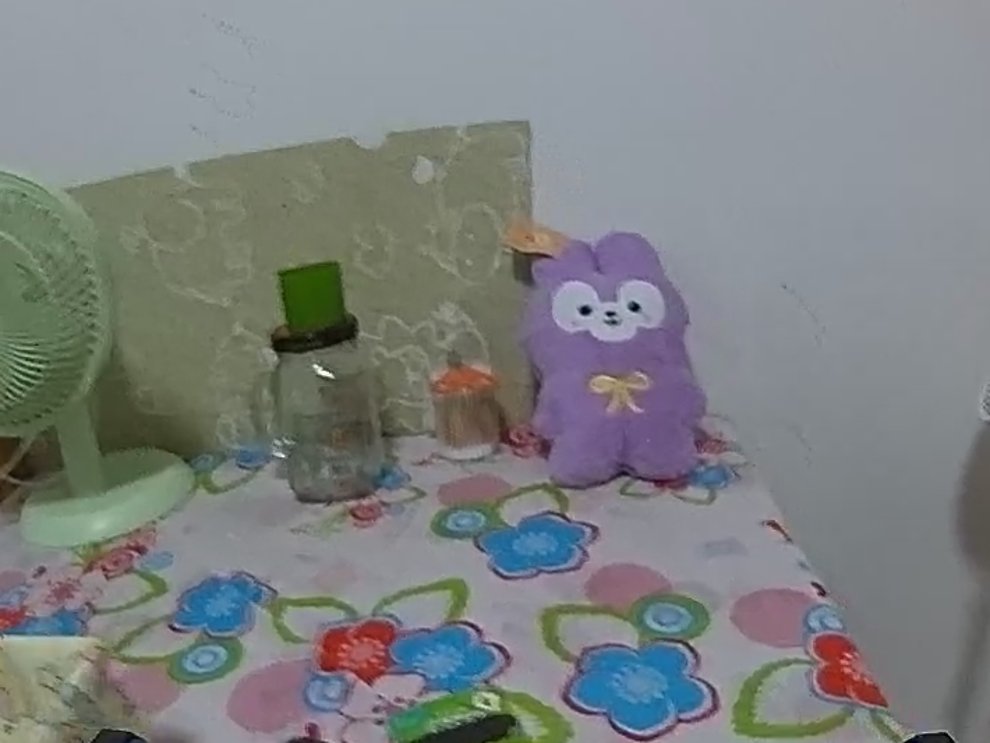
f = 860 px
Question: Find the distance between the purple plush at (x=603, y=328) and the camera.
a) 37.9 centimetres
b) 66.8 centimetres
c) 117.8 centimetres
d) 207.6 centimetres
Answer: b

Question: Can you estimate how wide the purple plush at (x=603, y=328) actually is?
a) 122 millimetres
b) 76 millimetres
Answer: a

